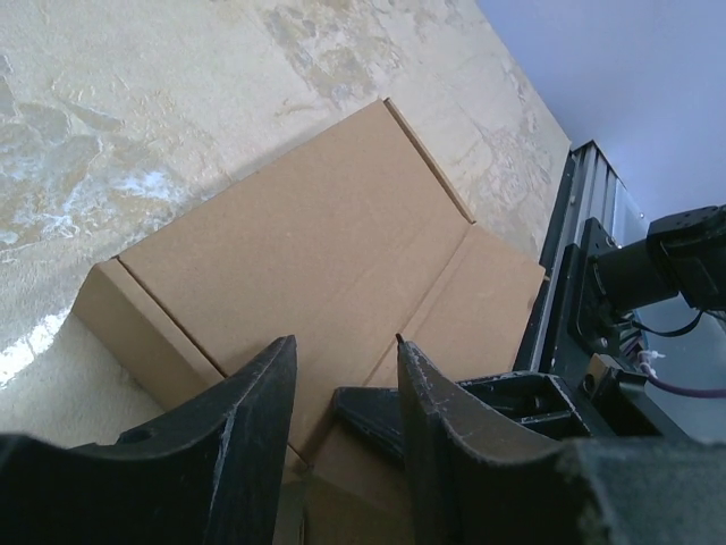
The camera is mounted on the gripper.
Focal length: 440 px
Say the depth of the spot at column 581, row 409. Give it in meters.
0.144
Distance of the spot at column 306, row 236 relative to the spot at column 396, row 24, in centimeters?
31.2
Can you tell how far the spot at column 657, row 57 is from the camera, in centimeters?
56.0
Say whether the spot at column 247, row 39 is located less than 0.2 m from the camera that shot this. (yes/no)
no
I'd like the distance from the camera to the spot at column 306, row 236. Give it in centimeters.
17.8
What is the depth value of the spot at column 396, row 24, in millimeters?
400
